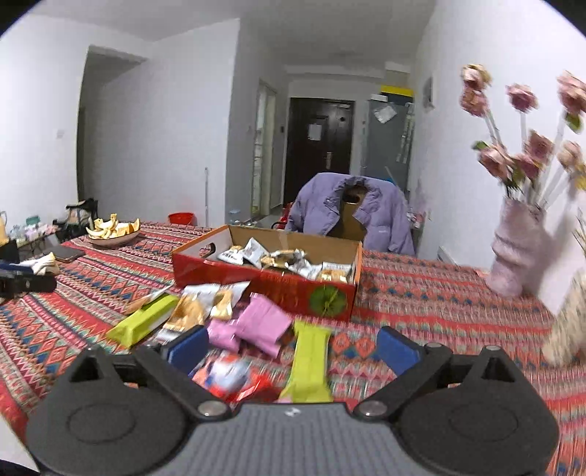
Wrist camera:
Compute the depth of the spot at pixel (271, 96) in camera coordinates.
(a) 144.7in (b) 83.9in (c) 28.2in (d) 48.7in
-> (a)
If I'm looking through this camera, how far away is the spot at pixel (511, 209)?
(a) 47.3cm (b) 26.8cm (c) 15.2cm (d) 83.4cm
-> (a)
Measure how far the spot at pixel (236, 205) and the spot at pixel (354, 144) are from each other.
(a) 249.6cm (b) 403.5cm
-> (a)
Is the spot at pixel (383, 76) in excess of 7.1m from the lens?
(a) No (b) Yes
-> (a)
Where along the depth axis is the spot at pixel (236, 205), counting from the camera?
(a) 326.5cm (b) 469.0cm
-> (a)
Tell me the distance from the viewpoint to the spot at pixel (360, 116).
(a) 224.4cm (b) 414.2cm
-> (b)
